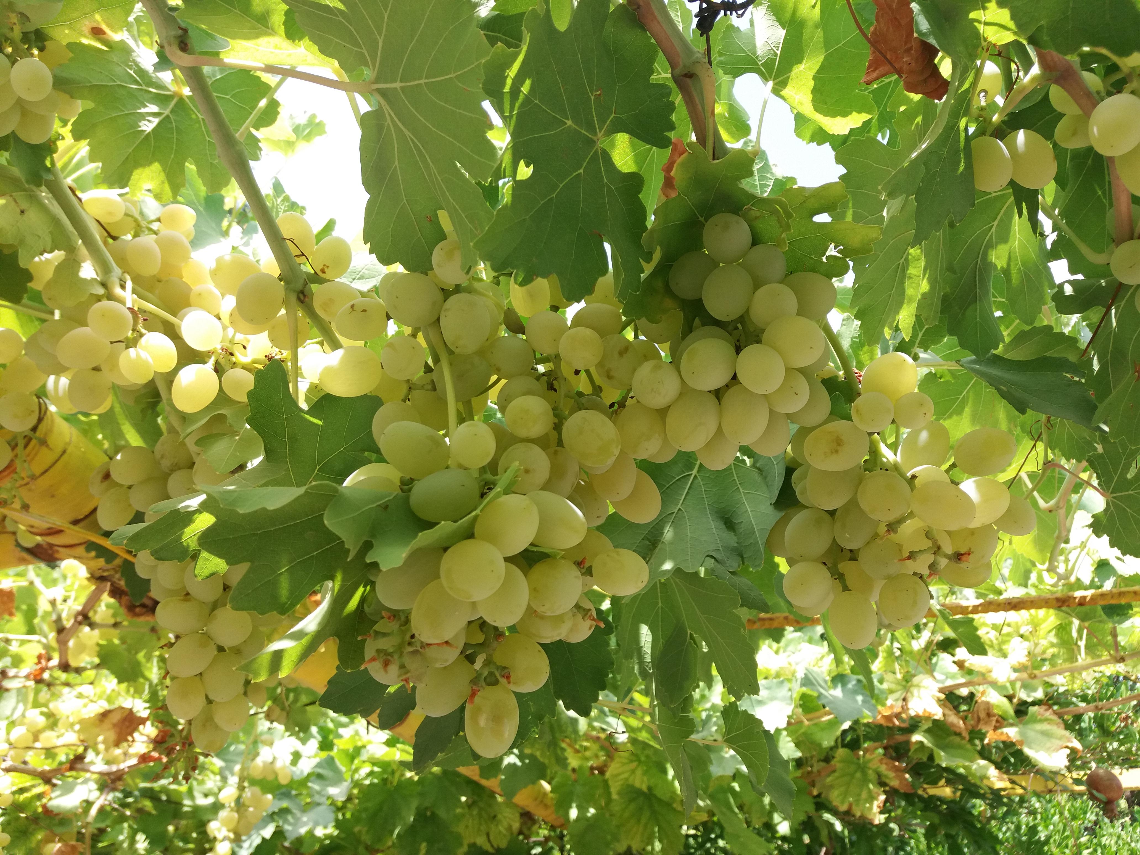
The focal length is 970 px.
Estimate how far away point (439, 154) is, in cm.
40.6
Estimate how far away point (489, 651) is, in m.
0.353
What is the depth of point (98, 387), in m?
0.506
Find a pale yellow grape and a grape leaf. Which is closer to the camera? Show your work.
Pale yellow grape: at (491, 720), depth ≈ 35.0 cm
Grape leaf: at (154, 118), depth ≈ 56.1 cm
Comparison: 35.0 < 56.1
Answer: pale yellow grape
